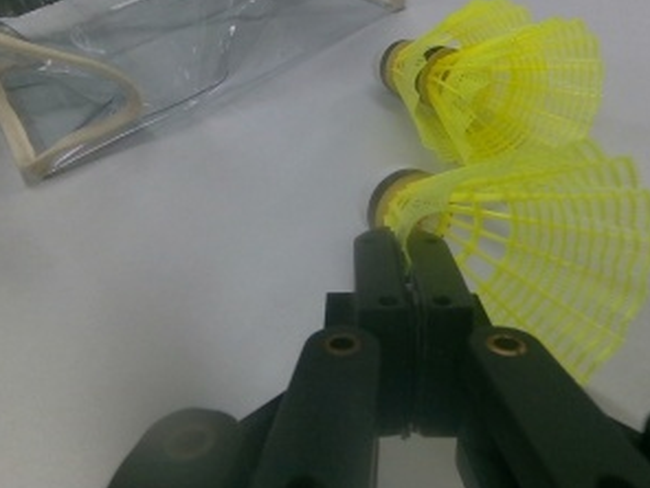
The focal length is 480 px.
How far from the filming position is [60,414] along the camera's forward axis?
16.4cm

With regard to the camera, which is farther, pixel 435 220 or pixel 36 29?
pixel 36 29

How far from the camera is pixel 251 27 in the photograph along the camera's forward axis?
13.00 inches

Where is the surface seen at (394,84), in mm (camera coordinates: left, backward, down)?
(-33, -224, -76)

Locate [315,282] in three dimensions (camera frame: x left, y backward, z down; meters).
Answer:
(0.003, -0.178, 0.014)

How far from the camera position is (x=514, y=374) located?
65 mm

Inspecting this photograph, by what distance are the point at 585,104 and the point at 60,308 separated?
22.3cm

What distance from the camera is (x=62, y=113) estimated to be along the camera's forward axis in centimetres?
29.7

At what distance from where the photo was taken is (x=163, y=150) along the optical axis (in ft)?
0.830

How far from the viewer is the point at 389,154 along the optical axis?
0.708 feet

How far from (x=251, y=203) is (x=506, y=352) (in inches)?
6.21

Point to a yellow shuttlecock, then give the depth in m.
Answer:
(536, 238), 0.150 m

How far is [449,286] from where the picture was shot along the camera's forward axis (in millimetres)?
87

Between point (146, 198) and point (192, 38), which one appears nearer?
point (146, 198)

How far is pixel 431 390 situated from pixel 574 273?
0.084m

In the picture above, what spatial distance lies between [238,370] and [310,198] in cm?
8.0

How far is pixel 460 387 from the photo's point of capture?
8.0cm

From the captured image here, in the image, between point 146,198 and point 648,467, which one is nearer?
point 648,467
